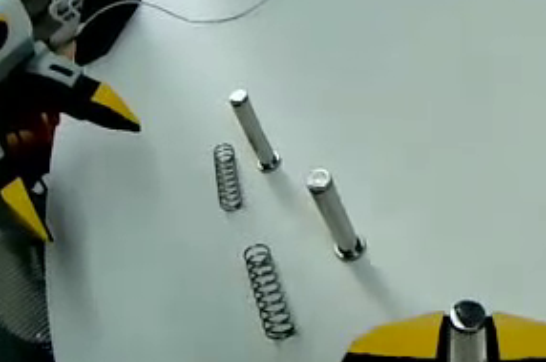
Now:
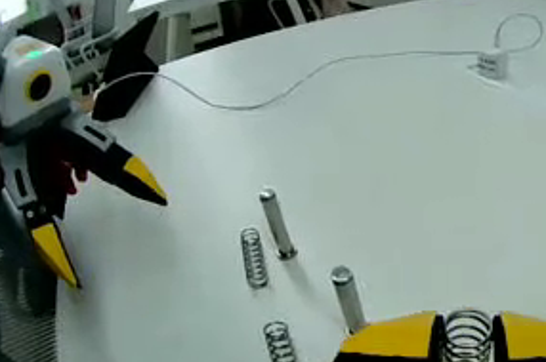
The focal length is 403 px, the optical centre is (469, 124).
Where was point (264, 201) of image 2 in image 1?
[236, 106]
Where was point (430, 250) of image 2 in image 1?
[427, 147]
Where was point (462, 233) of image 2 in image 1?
[464, 125]
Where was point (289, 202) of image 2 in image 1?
[271, 109]
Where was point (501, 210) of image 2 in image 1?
[506, 98]
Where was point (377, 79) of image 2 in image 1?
out of view
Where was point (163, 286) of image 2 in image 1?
[141, 222]
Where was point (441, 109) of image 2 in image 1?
out of view
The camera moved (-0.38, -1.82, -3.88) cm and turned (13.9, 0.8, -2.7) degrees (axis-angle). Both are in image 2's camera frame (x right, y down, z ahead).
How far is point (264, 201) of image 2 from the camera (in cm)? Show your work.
Same point in image 1: (236, 106)
Lens distortion: too large to triangulate
Estimated depth ≈ 24.0 cm
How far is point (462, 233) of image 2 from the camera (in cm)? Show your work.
Same point in image 1: (464, 125)
Lens distortion: small
With the camera's turn undone = (464, 125) rotated by (-13.9, -0.8, 2.7) degrees = (456, 224)
Parallax in y = 224 - 233 = -9 px, too small to triangulate
Estimated depth ≈ 30.4 cm
